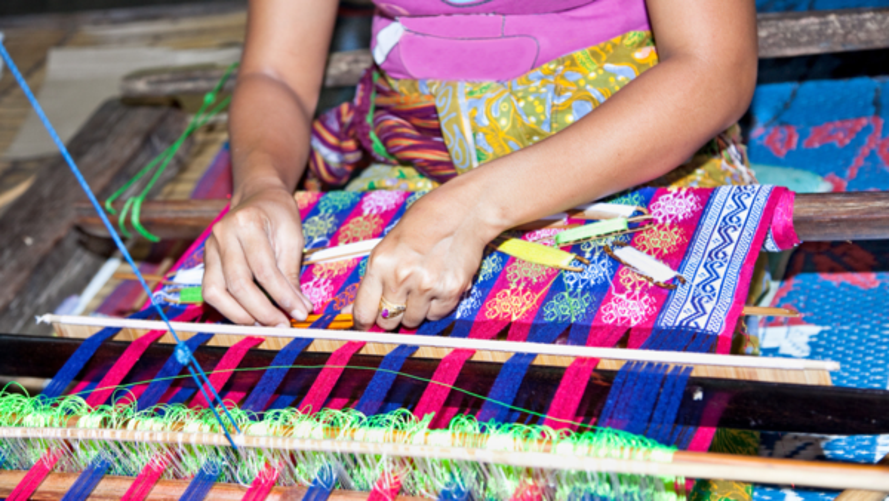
Estimate the distance from the camera to the wooden rod at pixel (x=458, y=344). No need to be exact. Tell me briefly.
Somewhere near 85 cm.

Measure longest side of the wooden rod at pixel (x=458, y=344). No need to be exact. Tell me briefly.
Around 59 cm, longest side.

